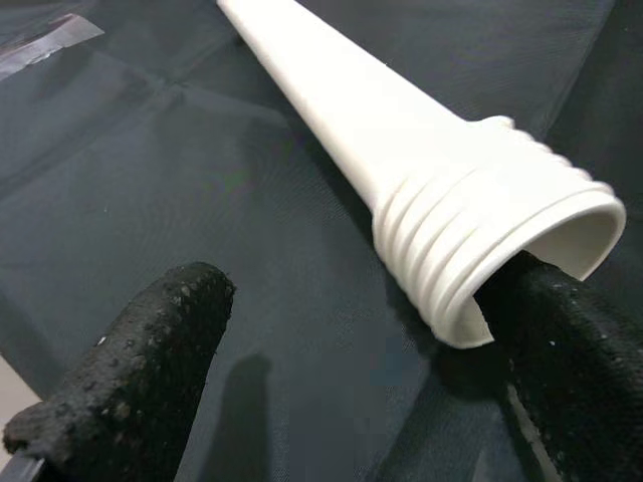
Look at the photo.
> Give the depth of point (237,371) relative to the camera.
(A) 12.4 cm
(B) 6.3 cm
(A) 12.4 cm
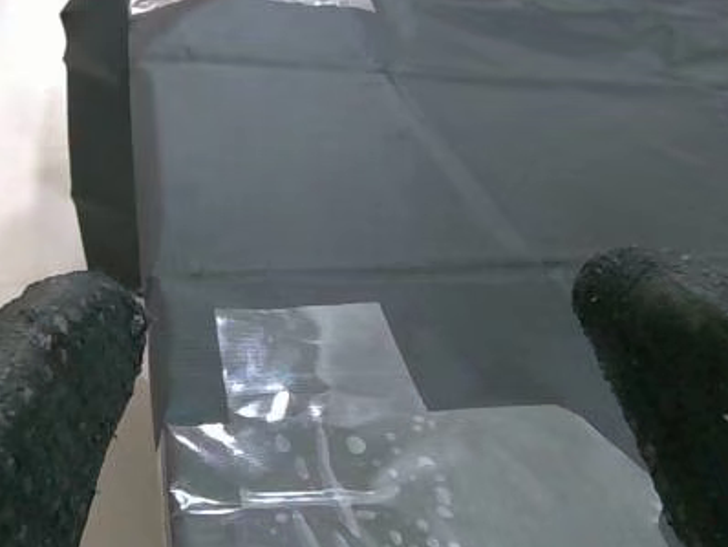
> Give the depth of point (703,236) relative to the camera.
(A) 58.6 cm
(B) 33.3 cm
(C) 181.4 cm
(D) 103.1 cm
(B) 33.3 cm
